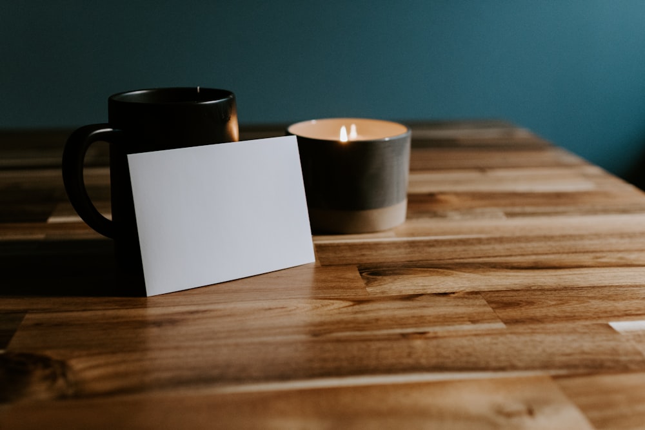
1. Depth to the mug handle, please.
A: 1.039 m
B: 0.628 m
B
2. How far is the blank white card at (219, 212) away from the mug handle at (77, 173)?
A: 0.056 m
B: 0.102 m
B
3. How far away does the ceramic candle holder sit from the point where this was shot?
A: 0.248 m
B: 0.736 m
C: 1.267 m
D: 0.427 m
B
4. The ceramic candle holder at (354, 173) from the mug rim at (173, 95), distance?
A: 0.571 m
B: 0.155 m
C: 0.081 m
D: 0.298 m
B
5. Based on this photo, what's the distance between the spot at pixel (282, 263) and the black ceramic mug at (142, 136)?
A: 0.139 m
B: 0.217 m
A
